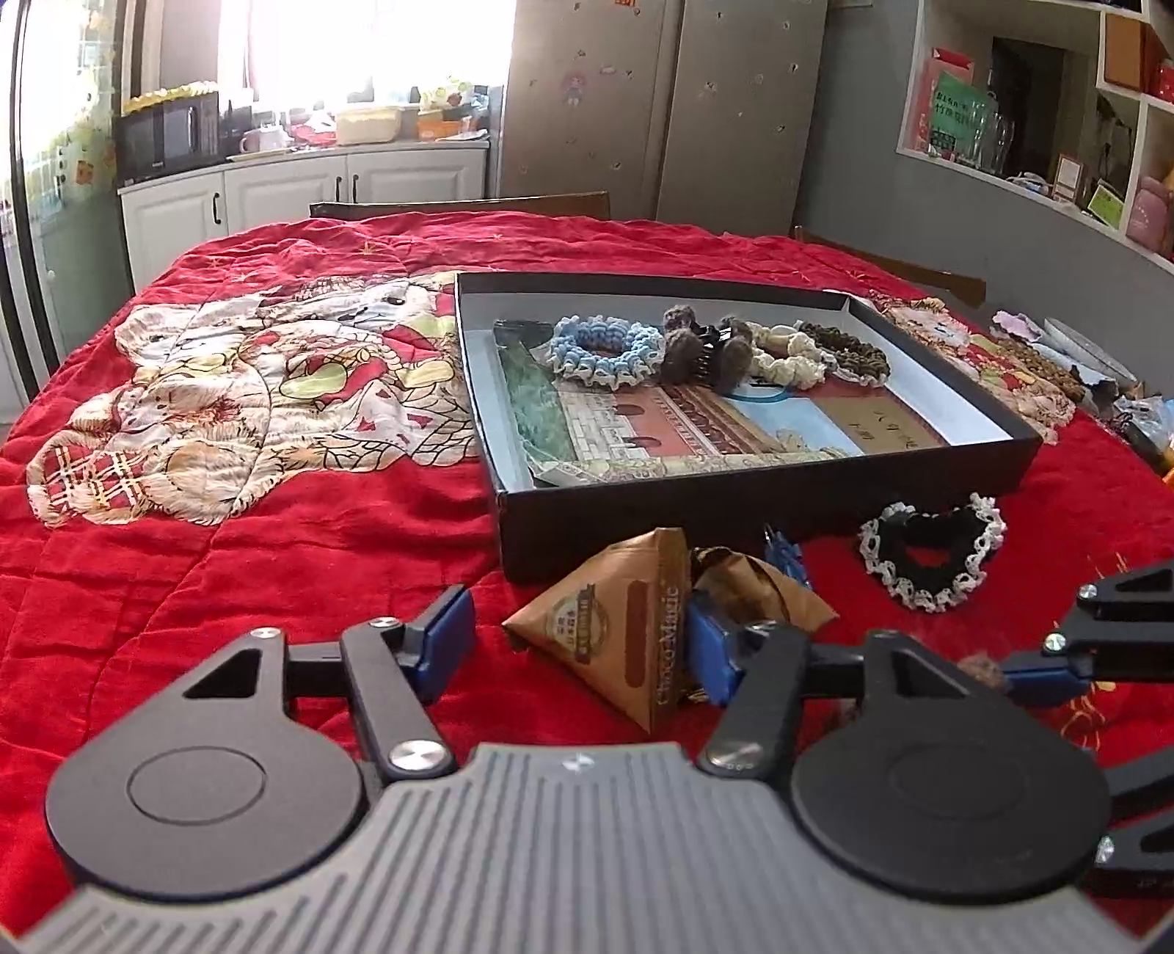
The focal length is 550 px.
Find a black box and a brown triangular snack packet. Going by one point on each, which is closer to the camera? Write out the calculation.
Black box: pixel (734, 505), depth ≈ 18.8 cm
Brown triangular snack packet: pixel (624, 624), depth ≈ 13.8 cm
Depths: 13.8 < 18.8
Closer: brown triangular snack packet
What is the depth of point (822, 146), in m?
1.38
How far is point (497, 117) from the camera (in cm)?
131.1
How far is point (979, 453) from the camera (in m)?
0.22
